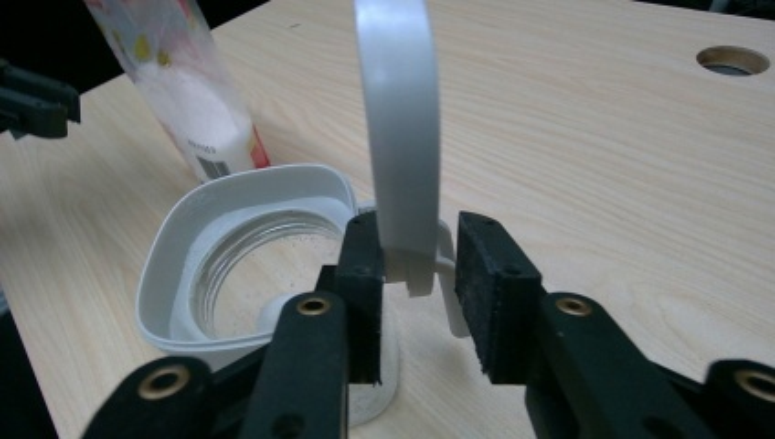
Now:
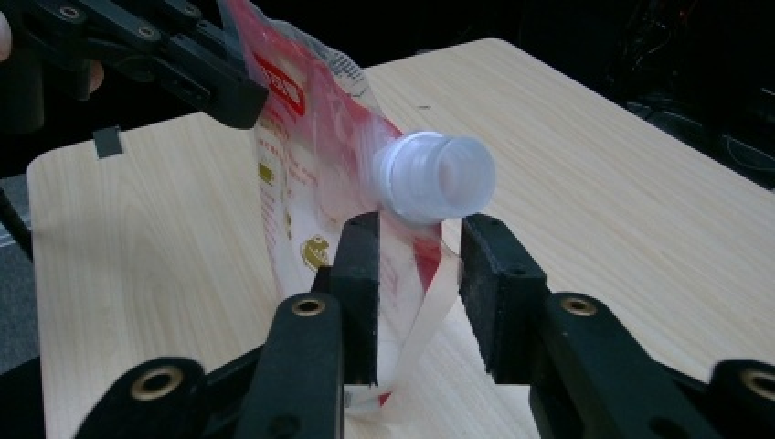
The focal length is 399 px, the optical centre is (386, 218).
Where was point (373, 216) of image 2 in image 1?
on the gripper
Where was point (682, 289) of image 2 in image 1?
[516, 77]
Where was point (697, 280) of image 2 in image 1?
[528, 68]
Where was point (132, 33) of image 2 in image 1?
out of view
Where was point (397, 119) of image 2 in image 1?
[271, 40]
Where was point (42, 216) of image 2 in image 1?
out of view
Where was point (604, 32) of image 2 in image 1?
out of view
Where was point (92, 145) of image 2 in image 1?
[7, 134]
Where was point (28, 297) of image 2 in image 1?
hidden
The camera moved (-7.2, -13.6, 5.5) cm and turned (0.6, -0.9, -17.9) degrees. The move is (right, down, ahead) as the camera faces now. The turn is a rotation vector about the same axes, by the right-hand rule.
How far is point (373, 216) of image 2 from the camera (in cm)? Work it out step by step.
Match in image 1: it moves with the camera, so can't triangulate
Depth by eye ≈ 9.9 cm
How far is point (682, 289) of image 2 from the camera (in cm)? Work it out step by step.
Match in image 1: (516, 77)
Lens distortion: small
Corrected for the turn = (516, 77) rotated by (-0.6, 0.9, 17.9) degrees = (559, 129)
Parallax in y = 129 − 289 = -160 px
Pixels from centre = 129 − 218 = -89 px
Depth = (focal length × move down − pixels from centre × move ahead) ÷ parallax = (399 × (-13.6) − (-89) × 5.5) ÷ (-160) = (-5426.4 − (-489.5)) ÷ (-160) = -4936.9 ÷ (-160) = 30.9 cm
